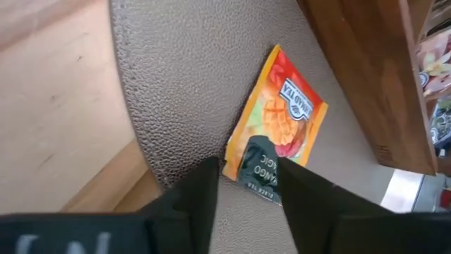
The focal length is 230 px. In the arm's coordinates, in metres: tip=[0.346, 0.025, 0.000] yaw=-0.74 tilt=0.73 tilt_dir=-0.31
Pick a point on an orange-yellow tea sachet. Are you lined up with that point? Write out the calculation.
Orange-yellow tea sachet: pixel (278, 134)
Where the gripper would land if it went straight down: (241, 167)
Error right in the picture ≈ 0.025 m
Error up in the picture ≈ 0.015 m
Picture right, in the arm's axes = (cos(yaw), sin(yaw)) = (cos(-0.74), sin(-0.74)) = (0.738, -0.674)
Picture up, in the arm's axes = (-sin(yaw), cos(yaw)) = (0.674, 0.738)
Move = error right × picture right + error up × picture up = 0.025 × (0.738, -0.674) + 0.015 × (0.674, 0.738) = (0.029, -0.006) m
New position = tip + move = (0.346, 0.025) + (0.029, -0.006) = (0.375, 0.019) m
Distance to move = √(0.029² + (-0.006)²) = 0.030 m
Lined up (within 0.02 m)? 0.030 ≥ 0.02, so no
